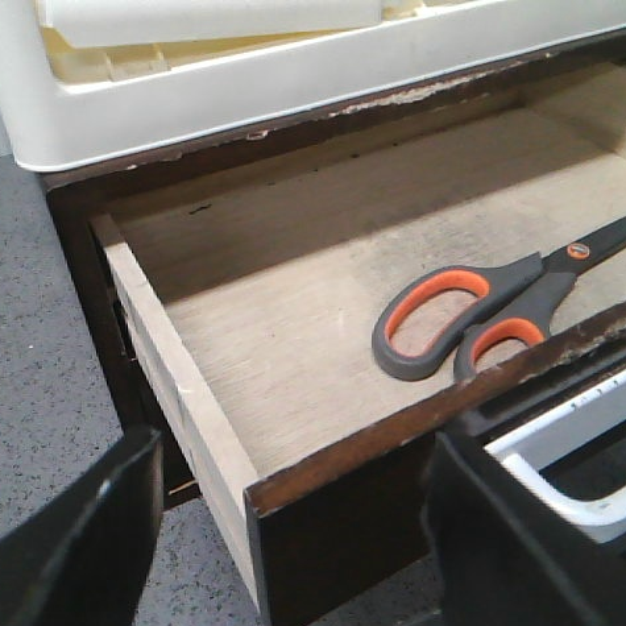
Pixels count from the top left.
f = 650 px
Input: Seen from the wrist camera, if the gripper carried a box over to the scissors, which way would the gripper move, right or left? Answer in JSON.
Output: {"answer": "right"}
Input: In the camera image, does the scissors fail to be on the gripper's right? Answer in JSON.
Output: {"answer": "no"}
